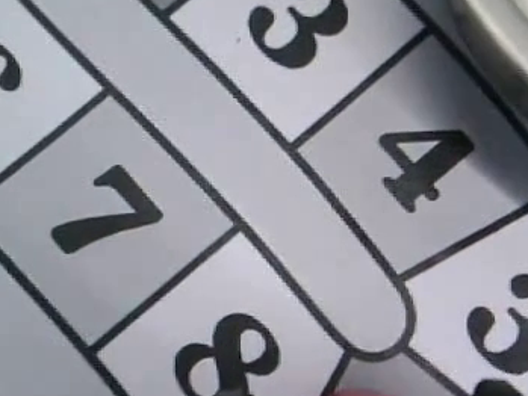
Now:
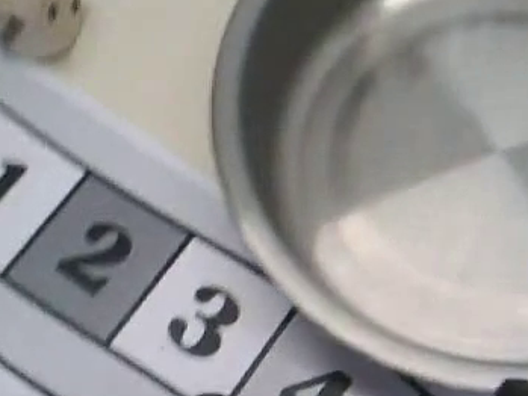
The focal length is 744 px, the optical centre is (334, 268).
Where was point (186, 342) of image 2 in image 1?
[271, 41]
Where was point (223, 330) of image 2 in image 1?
[321, 38]
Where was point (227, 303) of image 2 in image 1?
[333, 5]
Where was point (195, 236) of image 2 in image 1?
out of view
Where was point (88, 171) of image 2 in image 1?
out of view
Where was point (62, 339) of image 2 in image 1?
out of view
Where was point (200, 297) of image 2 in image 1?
out of view
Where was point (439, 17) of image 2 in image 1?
out of view
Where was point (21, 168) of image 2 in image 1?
out of view
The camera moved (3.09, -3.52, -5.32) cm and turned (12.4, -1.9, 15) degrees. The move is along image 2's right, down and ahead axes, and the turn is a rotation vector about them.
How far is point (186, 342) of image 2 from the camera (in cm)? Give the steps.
In image 1: (271, 41)
Lens distortion: small
Without the rotation = (271, 41) rotated by (-12.4, 1.9, -15) degrees = (264, 227)
Disparity in y = 227 − 342 = -115 px
Pixels from centre = 227 − 268 = -41 px
Depth = (focal length × move down − pixels from centre × move ahead) / disparity = (744 × (-3.52) − (-41) × (-5.32)) / (-115) = (-2618.88 − 218.12) / (-115) = -2837 / (-115) = 24.7 cm
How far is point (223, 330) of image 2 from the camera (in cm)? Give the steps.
In image 1: (321, 38)
Lens distortion: small
Without the rotation = (321, 38) rotated by (-12.4, 1.9, -15) degrees = (309, 212)
Disparity in y = 212 − 330 = -118 px
Pixels from centre = 212 − 268 = -56 px
Depth = (focal length × move down − pixels from centre × move ahead) / disparity = (744 × (-3.52) − (-56) × (-5.32)) / (-118) = (-2618.88 − 297.92) / (-118) = -2916.8 / (-118) = 24.7 cm
